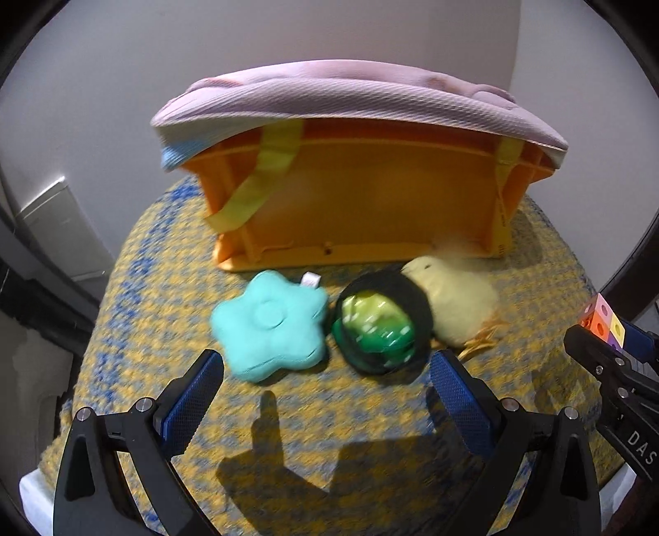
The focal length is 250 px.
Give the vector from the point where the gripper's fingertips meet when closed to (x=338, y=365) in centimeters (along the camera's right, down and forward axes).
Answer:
(0.8, 2.2, 3.2)

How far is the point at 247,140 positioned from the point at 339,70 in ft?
0.604

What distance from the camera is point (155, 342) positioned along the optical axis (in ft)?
0.542

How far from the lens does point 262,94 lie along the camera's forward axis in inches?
3.70

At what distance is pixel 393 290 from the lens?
130 millimetres

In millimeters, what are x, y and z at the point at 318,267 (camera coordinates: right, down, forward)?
(-7, -10, 207)

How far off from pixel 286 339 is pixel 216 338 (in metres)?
0.061

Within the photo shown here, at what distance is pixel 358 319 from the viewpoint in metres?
0.130

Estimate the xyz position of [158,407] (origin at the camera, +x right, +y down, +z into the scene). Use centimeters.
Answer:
(-5.6, 4.2, 6.3)

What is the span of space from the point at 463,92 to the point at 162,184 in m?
0.493

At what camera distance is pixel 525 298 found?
18.6cm

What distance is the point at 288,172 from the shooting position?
0.467ft

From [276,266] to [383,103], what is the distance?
0.471 feet

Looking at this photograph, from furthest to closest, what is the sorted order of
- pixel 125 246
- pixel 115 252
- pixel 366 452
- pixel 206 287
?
pixel 115 252, pixel 125 246, pixel 206 287, pixel 366 452

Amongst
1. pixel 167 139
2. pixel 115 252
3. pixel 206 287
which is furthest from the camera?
pixel 115 252

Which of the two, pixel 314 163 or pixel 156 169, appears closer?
pixel 314 163

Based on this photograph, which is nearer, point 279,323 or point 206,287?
point 279,323

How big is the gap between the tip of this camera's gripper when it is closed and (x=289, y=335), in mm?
30

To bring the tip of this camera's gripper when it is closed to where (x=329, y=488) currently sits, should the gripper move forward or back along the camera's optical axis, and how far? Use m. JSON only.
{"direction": "back", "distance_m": 0.019}

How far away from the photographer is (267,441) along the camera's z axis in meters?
0.130

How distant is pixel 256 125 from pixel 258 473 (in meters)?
0.192

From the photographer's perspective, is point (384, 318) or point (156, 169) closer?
point (384, 318)

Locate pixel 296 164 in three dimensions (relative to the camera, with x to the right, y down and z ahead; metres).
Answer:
(-0.018, -0.067, 0.138)

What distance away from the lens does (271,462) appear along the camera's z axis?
0.121 m

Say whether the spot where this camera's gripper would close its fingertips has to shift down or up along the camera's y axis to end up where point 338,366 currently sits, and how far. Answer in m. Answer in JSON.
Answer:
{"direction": "down", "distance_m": 0.023}

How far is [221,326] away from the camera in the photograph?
0.153 meters
